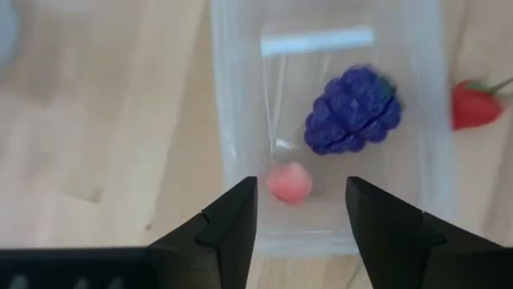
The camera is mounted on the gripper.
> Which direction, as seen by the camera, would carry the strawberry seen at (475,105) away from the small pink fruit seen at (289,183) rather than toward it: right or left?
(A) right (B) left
(A) right
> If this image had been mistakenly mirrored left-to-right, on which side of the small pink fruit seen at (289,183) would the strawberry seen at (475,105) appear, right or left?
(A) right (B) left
(B) left
